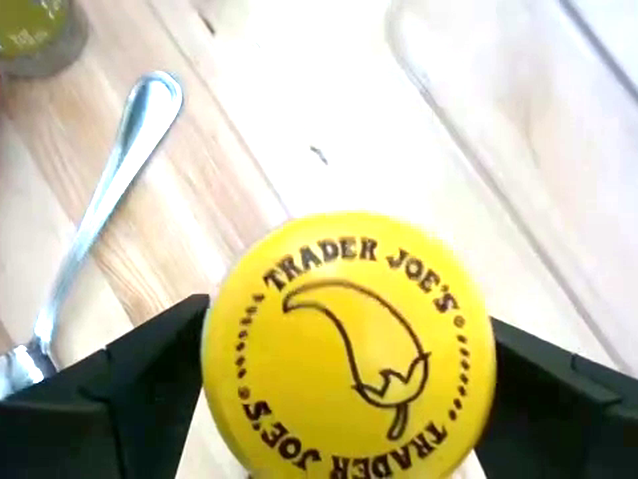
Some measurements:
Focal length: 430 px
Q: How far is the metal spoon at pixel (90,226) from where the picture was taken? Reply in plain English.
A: I'd estimate 6.6 inches.
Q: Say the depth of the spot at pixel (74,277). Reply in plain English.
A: Around 6.6 inches.
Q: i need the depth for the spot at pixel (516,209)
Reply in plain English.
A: Looks like 7.4 inches.
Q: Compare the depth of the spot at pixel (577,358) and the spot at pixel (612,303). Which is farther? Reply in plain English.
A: It's the spot at pixel (612,303).
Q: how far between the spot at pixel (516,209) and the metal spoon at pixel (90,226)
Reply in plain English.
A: About 7.0 inches apart.
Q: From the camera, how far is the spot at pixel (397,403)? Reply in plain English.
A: 2.8 inches.
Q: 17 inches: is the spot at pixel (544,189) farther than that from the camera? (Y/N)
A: N
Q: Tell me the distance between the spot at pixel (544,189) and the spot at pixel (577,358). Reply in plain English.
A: My estimate is 5.3 inches.
